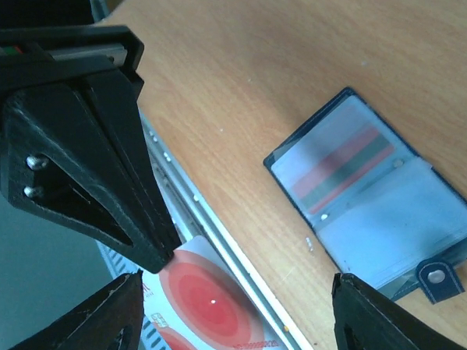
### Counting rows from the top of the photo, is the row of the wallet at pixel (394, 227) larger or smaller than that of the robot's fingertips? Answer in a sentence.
The row number is smaller for the wallet at pixel (394, 227).

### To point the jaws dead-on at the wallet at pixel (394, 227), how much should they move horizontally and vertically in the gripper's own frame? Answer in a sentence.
Go 4.5 inches right and 2.2 inches down.

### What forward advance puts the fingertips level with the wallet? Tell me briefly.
Still 4.6 inches.

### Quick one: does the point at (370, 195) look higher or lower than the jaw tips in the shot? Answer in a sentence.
In the shot, the point at (370, 195) appears higher than the jaw tips.

